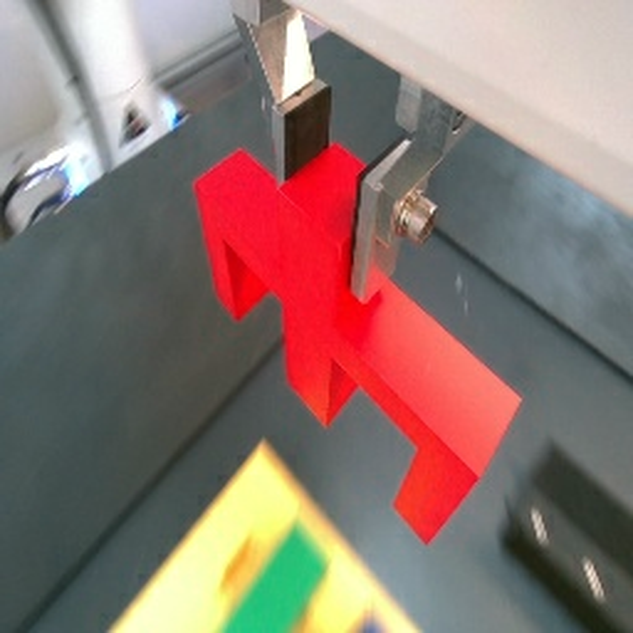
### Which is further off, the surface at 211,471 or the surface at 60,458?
the surface at 211,471

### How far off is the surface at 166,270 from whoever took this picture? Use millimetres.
384 mm

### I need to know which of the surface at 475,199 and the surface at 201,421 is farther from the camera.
the surface at 475,199

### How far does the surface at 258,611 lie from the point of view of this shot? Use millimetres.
265 mm

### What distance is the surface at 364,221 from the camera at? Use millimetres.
122 mm

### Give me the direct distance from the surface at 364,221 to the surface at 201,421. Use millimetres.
330 mm

